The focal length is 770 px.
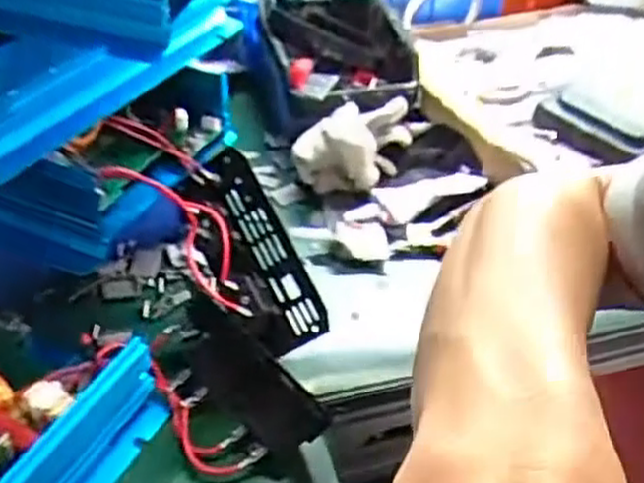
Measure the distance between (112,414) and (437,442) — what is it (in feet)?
0.913

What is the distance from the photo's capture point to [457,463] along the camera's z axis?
0.605 ft

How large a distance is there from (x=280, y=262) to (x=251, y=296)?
0.119ft

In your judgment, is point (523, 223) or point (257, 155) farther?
point (257, 155)

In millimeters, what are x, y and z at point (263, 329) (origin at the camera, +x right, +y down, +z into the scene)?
(-36, 54, 471)

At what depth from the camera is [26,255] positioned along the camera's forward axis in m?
0.462

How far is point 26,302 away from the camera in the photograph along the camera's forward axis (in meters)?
0.499

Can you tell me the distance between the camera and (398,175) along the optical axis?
2.080 ft

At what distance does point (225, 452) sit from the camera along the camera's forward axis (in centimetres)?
43.4

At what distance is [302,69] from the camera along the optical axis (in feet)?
2.010

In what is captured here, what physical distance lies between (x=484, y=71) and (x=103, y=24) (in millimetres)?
430

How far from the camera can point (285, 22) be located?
614 millimetres

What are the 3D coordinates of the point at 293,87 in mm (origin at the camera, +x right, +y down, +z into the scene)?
(-21, -119, 594)

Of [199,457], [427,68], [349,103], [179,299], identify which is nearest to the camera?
[199,457]

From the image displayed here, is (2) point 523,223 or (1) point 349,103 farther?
(1) point 349,103

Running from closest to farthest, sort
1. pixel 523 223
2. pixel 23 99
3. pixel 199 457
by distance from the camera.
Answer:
pixel 523 223, pixel 23 99, pixel 199 457

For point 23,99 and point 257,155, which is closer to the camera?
point 23,99

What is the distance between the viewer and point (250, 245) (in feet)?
1.632

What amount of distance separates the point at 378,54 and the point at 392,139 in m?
0.087

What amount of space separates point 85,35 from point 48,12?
1.9cm

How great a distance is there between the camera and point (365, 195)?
23.96 inches

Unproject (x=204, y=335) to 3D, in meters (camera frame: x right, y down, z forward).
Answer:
(-0.073, 0.058, 0.476)

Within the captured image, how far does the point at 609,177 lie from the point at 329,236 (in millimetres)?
254
